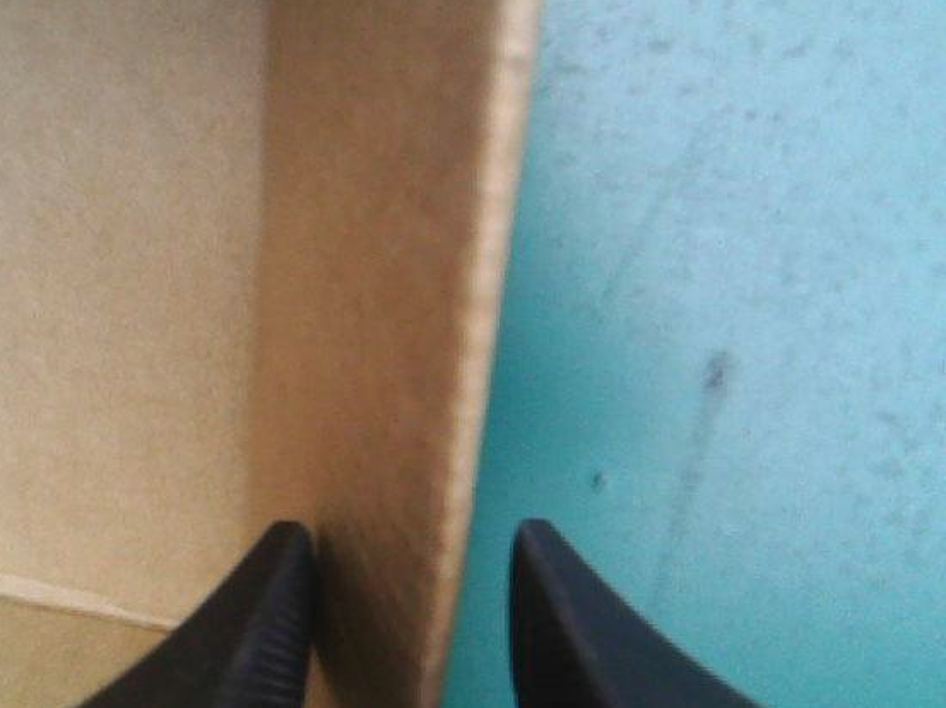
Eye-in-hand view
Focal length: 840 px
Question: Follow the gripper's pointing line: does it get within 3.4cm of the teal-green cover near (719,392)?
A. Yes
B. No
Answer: B

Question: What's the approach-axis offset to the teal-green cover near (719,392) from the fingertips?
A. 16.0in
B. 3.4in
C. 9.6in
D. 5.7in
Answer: B

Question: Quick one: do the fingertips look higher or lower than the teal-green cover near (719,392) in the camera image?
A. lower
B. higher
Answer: A

